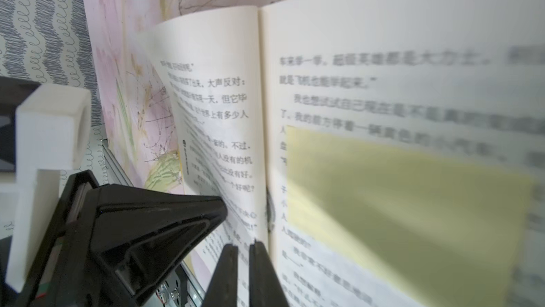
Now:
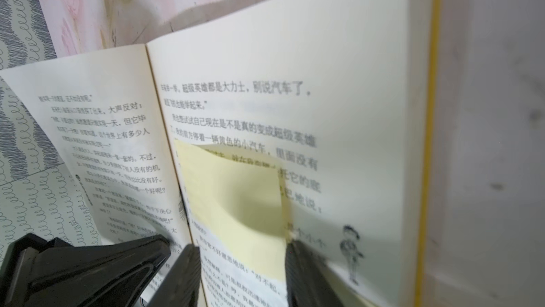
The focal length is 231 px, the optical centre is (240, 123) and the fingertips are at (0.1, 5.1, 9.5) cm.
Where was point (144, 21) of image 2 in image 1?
out of view
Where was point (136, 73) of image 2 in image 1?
[245, 42]
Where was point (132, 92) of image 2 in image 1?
[237, 64]
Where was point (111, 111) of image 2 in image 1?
[210, 85]
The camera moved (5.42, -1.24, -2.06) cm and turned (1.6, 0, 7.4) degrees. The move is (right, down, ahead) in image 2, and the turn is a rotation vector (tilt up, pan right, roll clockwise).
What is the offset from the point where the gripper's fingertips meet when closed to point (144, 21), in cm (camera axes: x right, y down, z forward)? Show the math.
Same point in image 1: out of view, so can't triangulate
Estimated depth ≈ 15.8 cm
Right of the camera ≈ -6.5 cm
Down from the camera ≈ -6.5 cm
From the fingertips = (right, down, depth) - fingertips = (-6.5, -6.5, 15.8) - (0.1, 5.1, 9.5) = (-6.6, -11.6, 6.3) cm
Between the fingers? no
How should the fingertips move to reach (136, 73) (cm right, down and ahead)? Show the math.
Same point in image 1: (245, 42)
Lens distortion: small
Corrected for the turn = (245, 42) rotated by (-1.6, 0, -7.4) degrees = (235, 49)
Shift in x = 235 - 136 = 99 px
Pixels from centre = 235 - 240 = -5 px
Depth = (focal length × move right - pixels from centre × move ahead) / shift = (231 × 5.42 - (-5) × (-2.06)) / 99 = (1252.02 - 10.3) / 99 = 1241.72 / 99 = 12.5 cm
Right of the camera ≈ -5.6 cm
Down from the camera ≈ -2.5 cm
From the fingertips = (right, down, depth) - fingertips = (-5.6, -2.5, 12.5) - (0.1, 5.1, 9.5) = (-5.7, -7.6, 3.0) cm
Between the fingers? no
